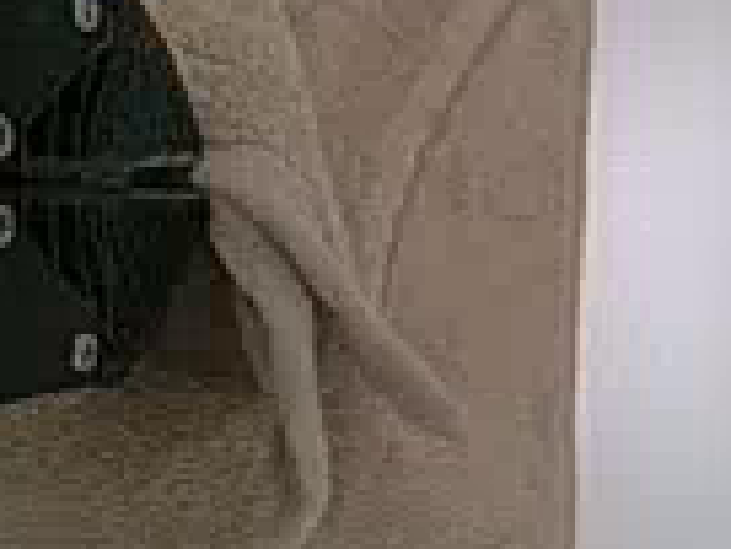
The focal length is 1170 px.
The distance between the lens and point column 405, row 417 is 12 inches.
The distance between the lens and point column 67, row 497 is 10 inches.
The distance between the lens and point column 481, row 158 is 13 inches.
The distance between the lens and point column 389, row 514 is 11 inches.
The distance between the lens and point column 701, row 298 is 14 inches.
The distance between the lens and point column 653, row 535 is 13 inches.
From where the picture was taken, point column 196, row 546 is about 11 inches away.
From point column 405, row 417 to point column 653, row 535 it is 3 inches.
